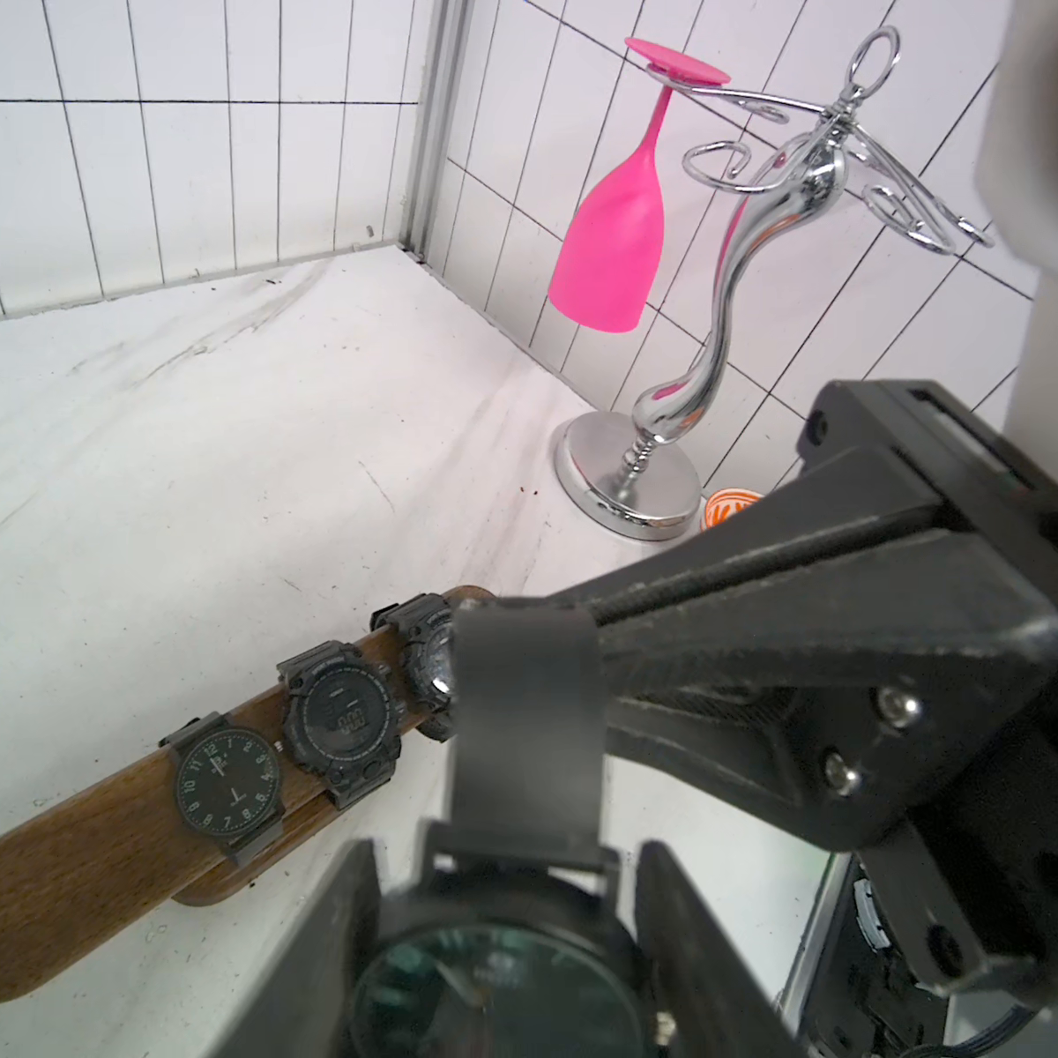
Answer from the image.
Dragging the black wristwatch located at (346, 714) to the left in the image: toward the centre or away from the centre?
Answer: away from the centre
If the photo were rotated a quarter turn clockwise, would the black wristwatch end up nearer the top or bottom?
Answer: top
